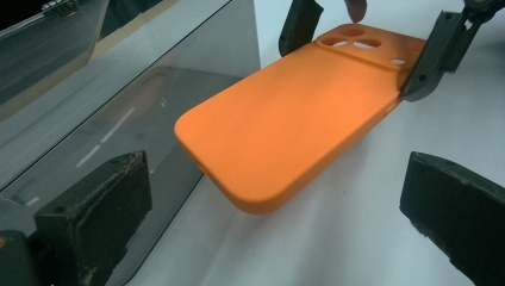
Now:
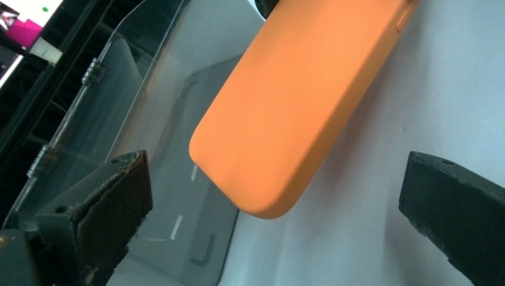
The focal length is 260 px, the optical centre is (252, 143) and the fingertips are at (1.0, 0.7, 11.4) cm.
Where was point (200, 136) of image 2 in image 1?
[189, 121]
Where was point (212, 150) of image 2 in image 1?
[204, 137]
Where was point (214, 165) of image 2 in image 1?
[206, 150]
